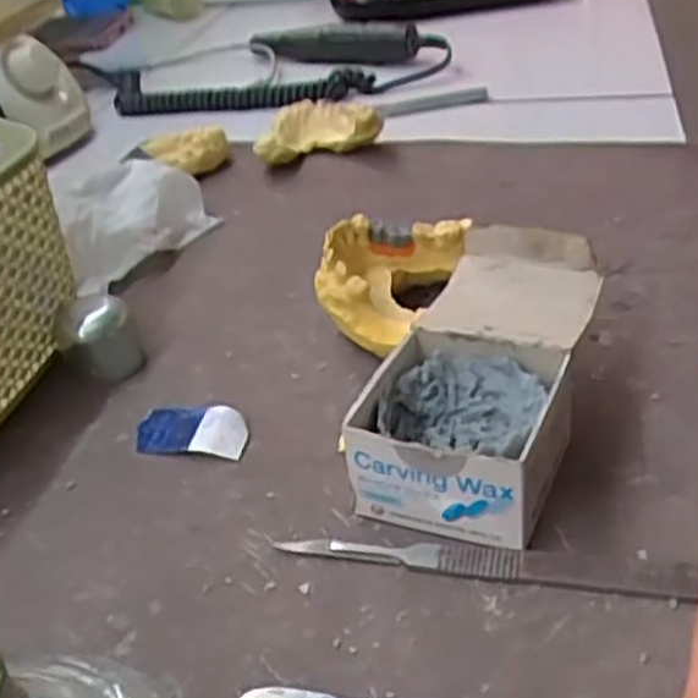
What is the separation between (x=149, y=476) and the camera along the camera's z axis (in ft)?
0.97

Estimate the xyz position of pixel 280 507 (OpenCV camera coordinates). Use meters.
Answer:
(-0.022, 0.050, 0.275)

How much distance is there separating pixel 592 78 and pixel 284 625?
103.7 centimetres

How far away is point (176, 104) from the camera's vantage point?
0.61 metres

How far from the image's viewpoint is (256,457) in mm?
296

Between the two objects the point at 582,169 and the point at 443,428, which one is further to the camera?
the point at 582,169

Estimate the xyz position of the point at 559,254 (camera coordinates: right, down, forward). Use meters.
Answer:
(0.074, -0.033, 0.307)

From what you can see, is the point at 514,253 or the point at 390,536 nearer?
the point at 390,536

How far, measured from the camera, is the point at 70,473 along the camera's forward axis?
11.85 inches

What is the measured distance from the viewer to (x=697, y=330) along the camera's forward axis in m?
0.32

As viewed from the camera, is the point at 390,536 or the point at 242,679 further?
the point at 390,536

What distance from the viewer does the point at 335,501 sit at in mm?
275

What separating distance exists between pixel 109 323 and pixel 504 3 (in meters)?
0.54

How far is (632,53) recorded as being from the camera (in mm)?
1085

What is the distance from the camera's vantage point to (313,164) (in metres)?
0.51

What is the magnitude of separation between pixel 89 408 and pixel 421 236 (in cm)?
14.8

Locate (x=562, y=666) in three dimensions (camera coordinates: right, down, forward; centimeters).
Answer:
(5.4, 8.0, 21.6)

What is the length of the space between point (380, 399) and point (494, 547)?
0.06m

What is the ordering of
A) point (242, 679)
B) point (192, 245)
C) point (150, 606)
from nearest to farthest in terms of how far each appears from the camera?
point (242, 679)
point (150, 606)
point (192, 245)

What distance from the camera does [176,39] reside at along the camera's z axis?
0.84 meters

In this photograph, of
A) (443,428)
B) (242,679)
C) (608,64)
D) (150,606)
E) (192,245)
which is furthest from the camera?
(608,64)

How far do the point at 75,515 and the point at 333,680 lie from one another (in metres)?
0.11
